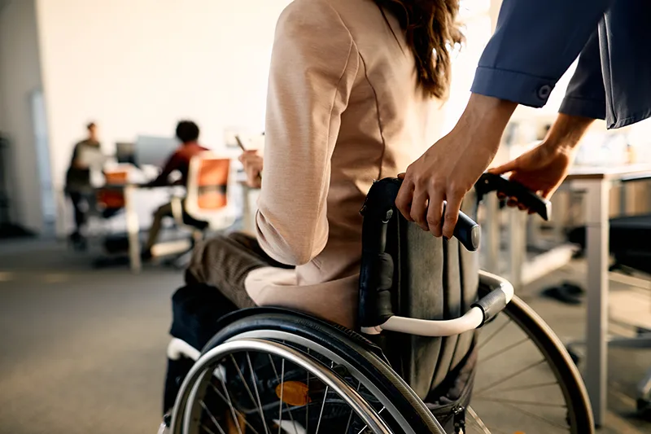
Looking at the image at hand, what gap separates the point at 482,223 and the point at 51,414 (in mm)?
2578

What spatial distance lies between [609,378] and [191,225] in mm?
2924

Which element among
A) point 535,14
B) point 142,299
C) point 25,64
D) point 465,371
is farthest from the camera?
point 25,64

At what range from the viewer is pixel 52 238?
20.4ft

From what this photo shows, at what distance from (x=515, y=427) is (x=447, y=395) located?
813 millimetres

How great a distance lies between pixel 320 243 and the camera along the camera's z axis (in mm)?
679

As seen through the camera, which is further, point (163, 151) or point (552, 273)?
point (163, 151)

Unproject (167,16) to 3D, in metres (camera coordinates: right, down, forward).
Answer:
(-2.14, -2.71, 6.50)

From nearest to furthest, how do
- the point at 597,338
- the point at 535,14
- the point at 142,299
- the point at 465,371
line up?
the point at 535,14 → the point at 465,371 → the point at 597,338 → the point at 142,299

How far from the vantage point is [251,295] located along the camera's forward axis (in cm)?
85

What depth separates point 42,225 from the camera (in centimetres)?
664

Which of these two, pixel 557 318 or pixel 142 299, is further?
pixel 142 299

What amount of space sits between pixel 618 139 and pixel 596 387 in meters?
1.46

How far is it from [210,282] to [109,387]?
1027 millimetres

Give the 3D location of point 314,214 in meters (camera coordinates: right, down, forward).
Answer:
(-0.01, 0.00, 0.65)

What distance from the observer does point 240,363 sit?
89cm

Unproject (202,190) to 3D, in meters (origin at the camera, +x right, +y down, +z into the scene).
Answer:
(-0.94, -0.20, 3.66)

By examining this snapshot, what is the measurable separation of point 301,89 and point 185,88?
6.53m

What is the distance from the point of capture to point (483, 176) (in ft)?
2.46

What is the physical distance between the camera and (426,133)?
2.62 feet

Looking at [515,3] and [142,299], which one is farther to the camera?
[142,299]

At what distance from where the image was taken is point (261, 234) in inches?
28.3

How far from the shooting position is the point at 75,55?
6055mm
